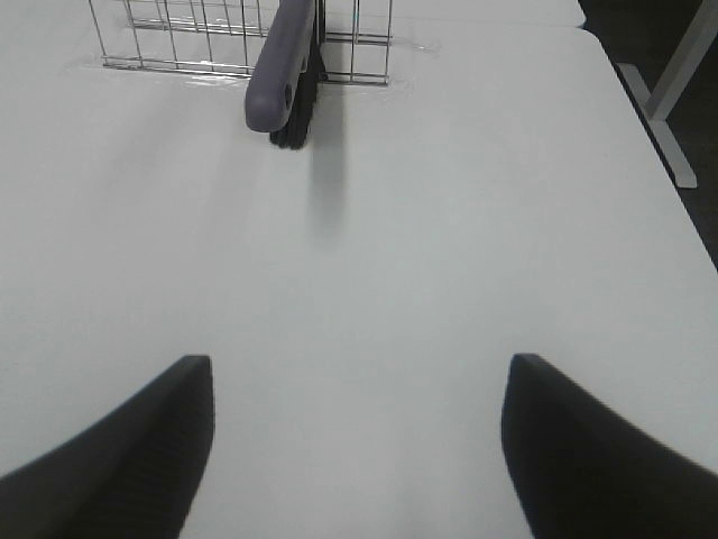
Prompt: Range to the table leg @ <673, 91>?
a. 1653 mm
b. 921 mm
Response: a. 1653 mm

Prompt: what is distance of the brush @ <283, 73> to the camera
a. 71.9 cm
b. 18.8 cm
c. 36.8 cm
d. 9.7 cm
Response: c. 36.8 cm

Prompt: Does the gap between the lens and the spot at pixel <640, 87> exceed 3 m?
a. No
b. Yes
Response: a. No

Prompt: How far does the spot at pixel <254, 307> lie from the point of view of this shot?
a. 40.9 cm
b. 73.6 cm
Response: a. 40.9 cm

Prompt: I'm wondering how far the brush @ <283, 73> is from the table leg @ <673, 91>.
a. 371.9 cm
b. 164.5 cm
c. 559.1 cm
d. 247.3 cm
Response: b. 164.5 cm

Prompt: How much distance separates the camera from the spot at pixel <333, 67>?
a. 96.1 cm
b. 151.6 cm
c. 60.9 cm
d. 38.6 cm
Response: c. 60.9 cm

